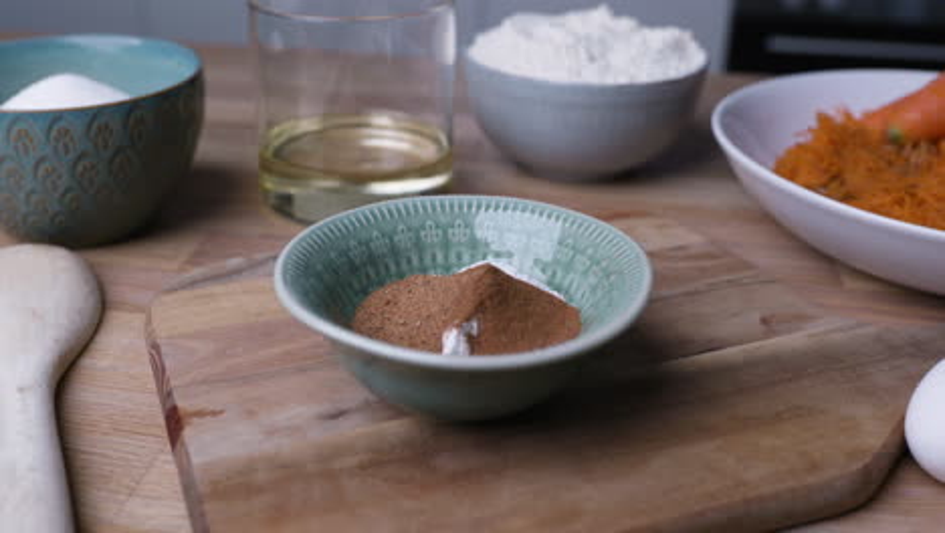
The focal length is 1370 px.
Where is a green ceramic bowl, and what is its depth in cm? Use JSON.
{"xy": [449, 249], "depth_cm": 52.5}
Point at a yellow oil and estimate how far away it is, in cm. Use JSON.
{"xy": [350, 162], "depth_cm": 62.6}
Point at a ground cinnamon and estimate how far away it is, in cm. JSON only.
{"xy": [467, 305], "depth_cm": 46.2}
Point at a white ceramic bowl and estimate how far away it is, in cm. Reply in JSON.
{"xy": [580, 120], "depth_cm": 64.8}
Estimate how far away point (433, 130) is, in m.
0.661
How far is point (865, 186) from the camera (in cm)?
59.6
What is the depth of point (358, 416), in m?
0.476
